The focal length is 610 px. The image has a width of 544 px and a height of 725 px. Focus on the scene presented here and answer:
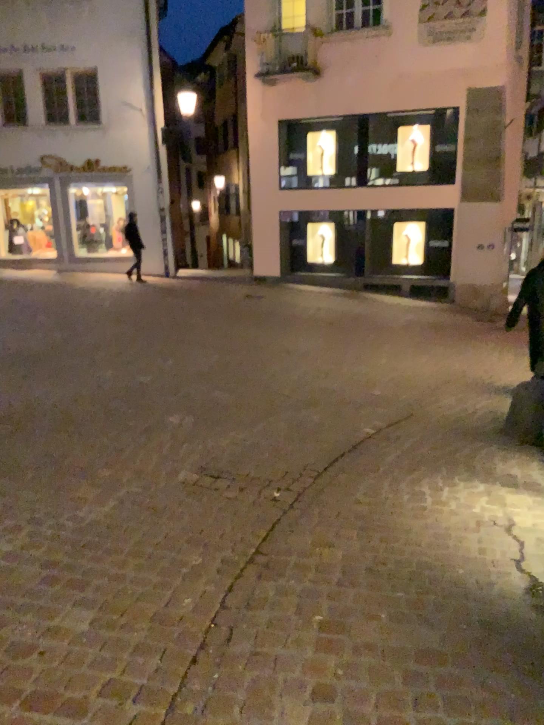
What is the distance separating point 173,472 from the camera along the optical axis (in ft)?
11.5

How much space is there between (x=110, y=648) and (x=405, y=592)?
1.09m

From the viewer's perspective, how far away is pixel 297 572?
8.14ft

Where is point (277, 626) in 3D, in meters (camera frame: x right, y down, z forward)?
(0.02, 0.94, 2.12)

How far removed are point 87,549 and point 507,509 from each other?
2052 mm

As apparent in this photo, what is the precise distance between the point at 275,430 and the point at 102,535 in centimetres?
190

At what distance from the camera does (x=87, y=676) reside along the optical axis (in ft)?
6.05

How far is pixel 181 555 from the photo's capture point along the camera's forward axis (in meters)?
2.59

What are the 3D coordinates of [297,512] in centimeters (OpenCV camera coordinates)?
(14, 80, 309)

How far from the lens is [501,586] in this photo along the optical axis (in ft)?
7.75

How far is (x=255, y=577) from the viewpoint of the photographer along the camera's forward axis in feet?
7.99

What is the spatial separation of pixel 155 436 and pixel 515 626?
2617 millimetres

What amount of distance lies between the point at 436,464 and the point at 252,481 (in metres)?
1.20

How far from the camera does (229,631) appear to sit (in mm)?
2090

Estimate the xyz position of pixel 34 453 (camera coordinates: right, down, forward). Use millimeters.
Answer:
(-1437, 599, 3689)

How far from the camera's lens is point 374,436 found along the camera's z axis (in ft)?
14.5

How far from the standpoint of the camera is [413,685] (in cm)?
180
